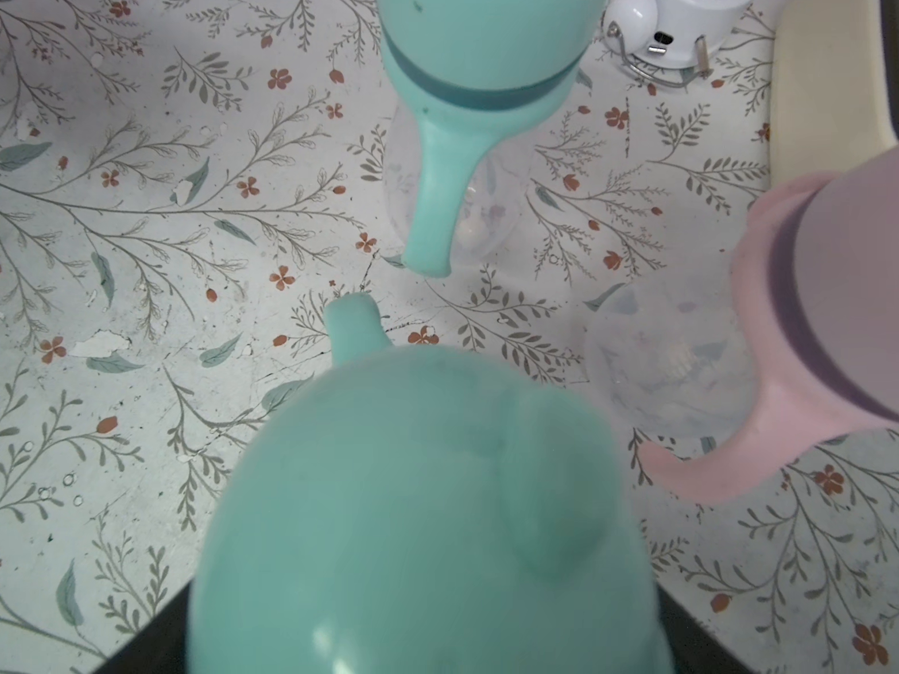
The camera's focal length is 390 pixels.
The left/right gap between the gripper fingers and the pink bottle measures 107 mm right.
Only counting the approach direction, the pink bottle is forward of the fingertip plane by 31 mm.
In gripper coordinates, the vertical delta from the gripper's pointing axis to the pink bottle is 59 mm up.
